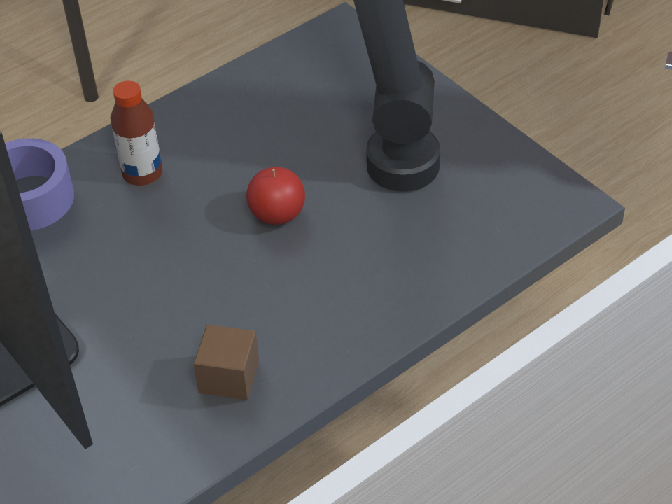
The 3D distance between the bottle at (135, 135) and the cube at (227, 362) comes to 0.3 m.
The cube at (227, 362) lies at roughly 1.3 m from the camera.
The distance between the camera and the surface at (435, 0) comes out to 2.7 m.
